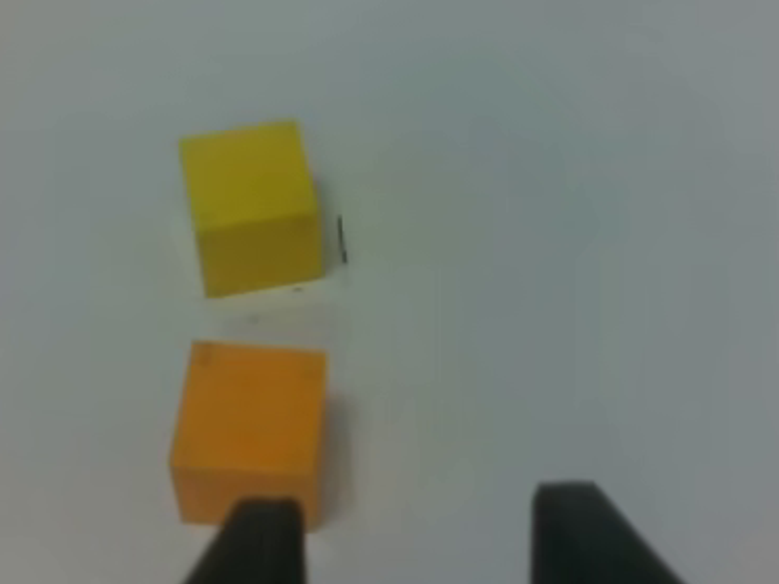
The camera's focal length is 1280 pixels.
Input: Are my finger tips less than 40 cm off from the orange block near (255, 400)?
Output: Yes
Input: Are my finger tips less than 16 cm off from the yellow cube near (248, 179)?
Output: No
